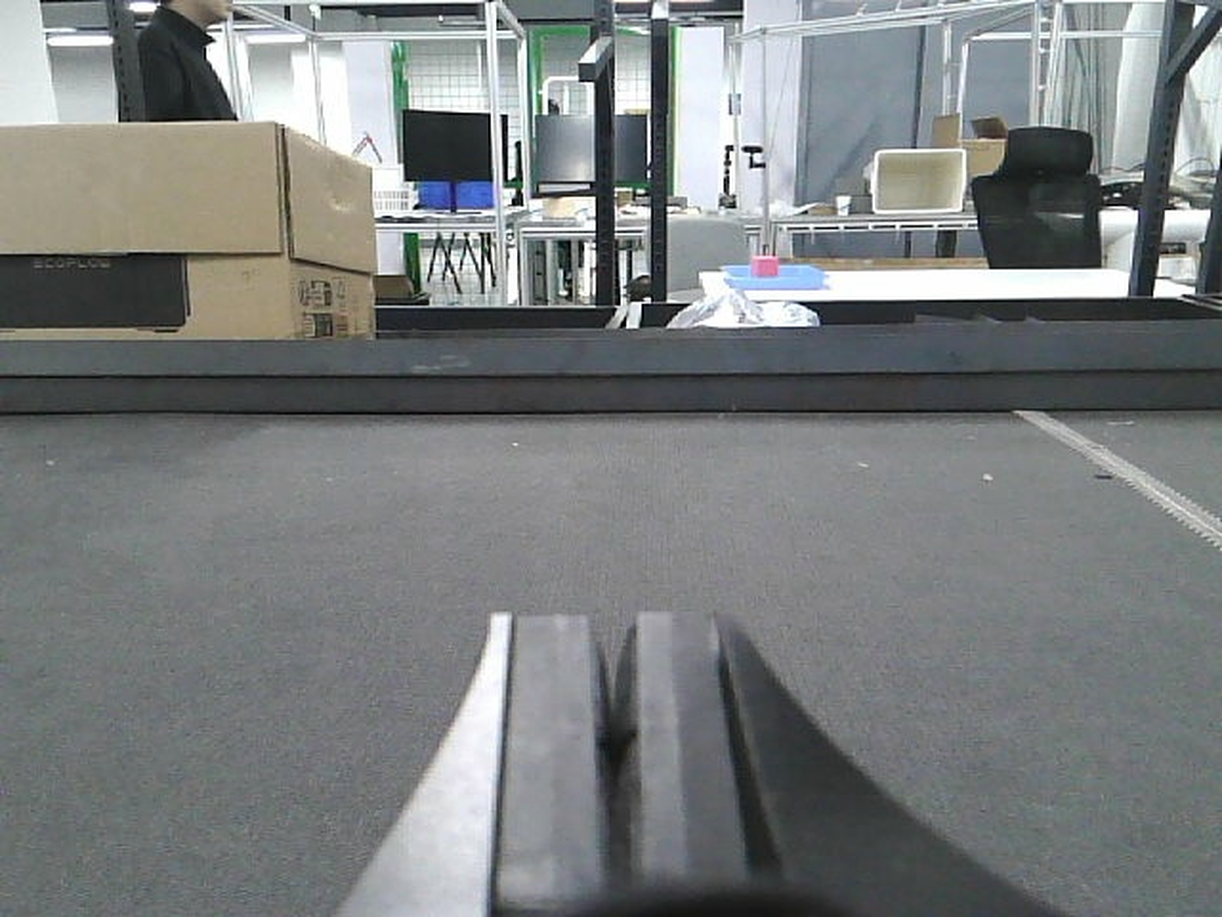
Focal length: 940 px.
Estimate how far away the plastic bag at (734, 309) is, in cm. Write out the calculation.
Physical size ≈ 21.3 cm
Endpoints: (684, 309), (806, 309)
Size in pixels = 806 - 684 = 122 px
Depth = focal length × physical size / size in pixels = 940 × 21.3 / 122 = 164.1 cm
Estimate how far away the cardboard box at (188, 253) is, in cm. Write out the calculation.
Physical size ≈ 20.8 cm
Endpoints: (188, 125), (188, 337)
Size in pixels = 337 - 125 = 212 px
Depth = focal length × physical size / size in pixels = 940 × 20.8 / 212 = 92.2 cm
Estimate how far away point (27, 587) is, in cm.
56.4
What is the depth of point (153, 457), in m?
0.82
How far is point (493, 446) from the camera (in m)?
0.84
